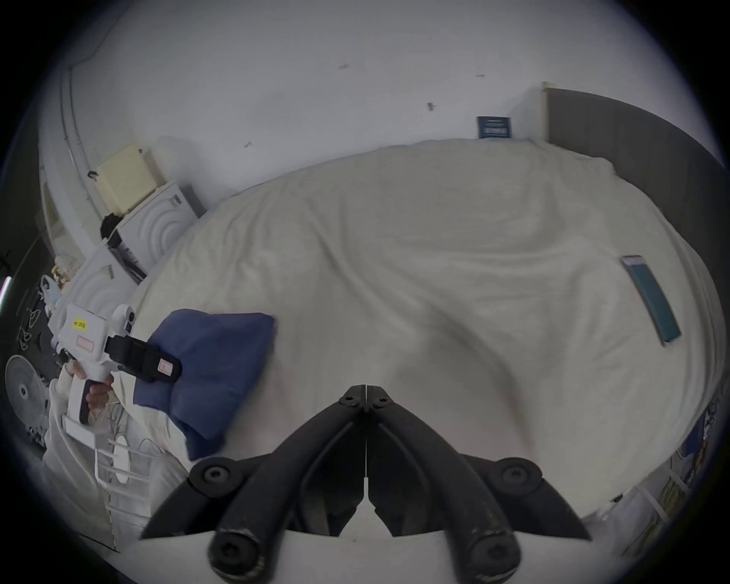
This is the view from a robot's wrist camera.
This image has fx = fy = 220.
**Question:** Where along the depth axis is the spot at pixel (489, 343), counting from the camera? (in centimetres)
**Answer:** 19.0 centimetres

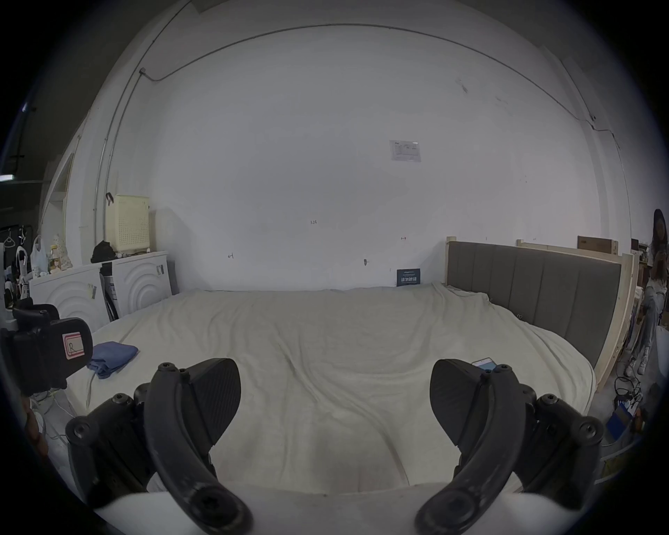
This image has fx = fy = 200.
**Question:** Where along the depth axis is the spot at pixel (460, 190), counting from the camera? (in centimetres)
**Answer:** 122.7 centimetres

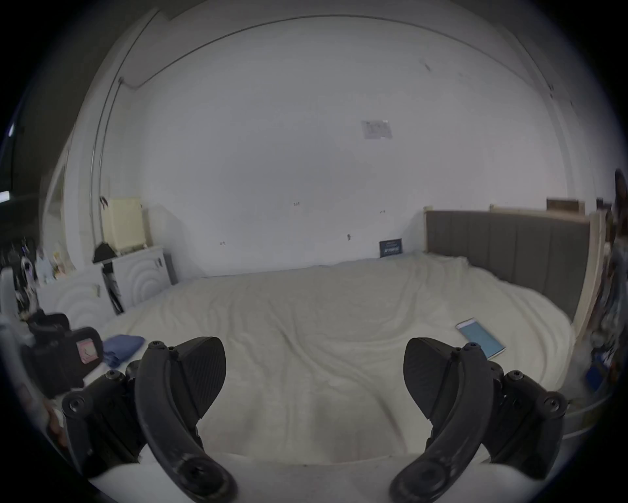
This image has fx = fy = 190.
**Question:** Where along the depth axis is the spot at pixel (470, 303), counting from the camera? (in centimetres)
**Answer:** 47.7 centimetres

